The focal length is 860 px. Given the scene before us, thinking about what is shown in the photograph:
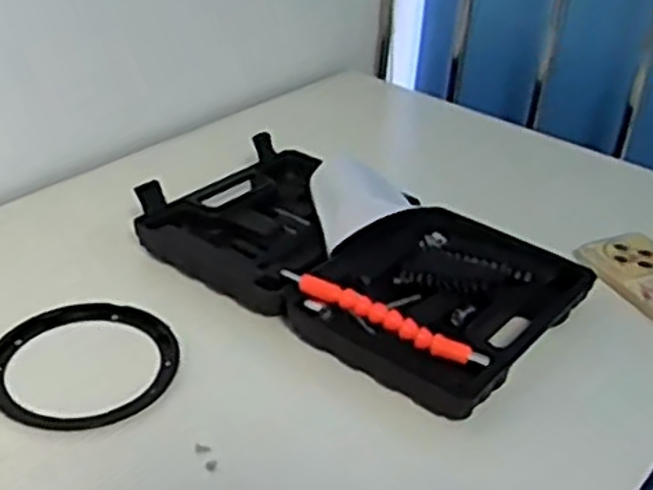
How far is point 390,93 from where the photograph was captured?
3.921ft

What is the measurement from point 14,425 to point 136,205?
0.258m

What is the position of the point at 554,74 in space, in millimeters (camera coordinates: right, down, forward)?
(319, -240, 1198)

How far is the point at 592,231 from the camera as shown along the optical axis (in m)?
1.098

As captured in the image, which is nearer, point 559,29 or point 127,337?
point 127,337

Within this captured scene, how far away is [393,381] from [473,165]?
618 mm

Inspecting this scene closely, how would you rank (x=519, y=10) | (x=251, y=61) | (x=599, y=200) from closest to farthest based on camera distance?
(x=599, y=200), (x=519, y=10), (x=251, y=61)

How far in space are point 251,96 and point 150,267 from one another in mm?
682

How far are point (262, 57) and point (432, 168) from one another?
1.060ft

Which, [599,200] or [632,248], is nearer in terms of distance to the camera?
[632,248]

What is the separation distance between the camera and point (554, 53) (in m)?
1.188

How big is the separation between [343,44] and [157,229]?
63.8 cm

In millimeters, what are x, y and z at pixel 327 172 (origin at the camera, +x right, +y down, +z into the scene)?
(1, -67, 786)

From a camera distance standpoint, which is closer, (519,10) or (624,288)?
(624,288)

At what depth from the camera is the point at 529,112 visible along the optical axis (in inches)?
48.21

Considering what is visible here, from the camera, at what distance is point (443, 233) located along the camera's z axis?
78.1cm

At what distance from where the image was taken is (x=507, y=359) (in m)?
0.607

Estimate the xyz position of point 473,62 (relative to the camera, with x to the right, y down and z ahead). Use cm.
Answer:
(21.4, -26.4, 124.1)

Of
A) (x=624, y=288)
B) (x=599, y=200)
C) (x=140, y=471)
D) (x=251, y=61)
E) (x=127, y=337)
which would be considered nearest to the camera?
(x=140, y=471)

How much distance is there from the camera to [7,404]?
584mm

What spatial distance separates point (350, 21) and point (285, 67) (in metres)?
0.138

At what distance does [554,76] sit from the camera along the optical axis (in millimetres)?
1200

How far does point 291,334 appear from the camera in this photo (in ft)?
2.239
